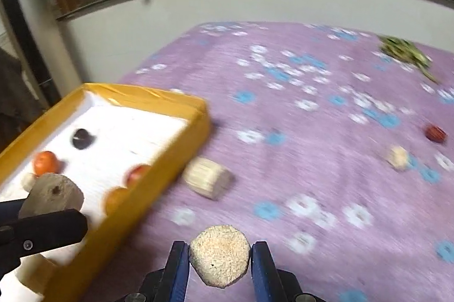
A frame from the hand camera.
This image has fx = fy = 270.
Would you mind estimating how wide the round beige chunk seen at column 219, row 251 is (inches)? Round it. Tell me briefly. Somewhere near 1 in.
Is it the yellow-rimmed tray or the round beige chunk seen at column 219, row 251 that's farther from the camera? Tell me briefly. That's the yellow-rimmed tray.
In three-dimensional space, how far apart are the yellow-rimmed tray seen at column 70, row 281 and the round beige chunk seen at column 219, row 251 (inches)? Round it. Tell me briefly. That's roughly 5 in.
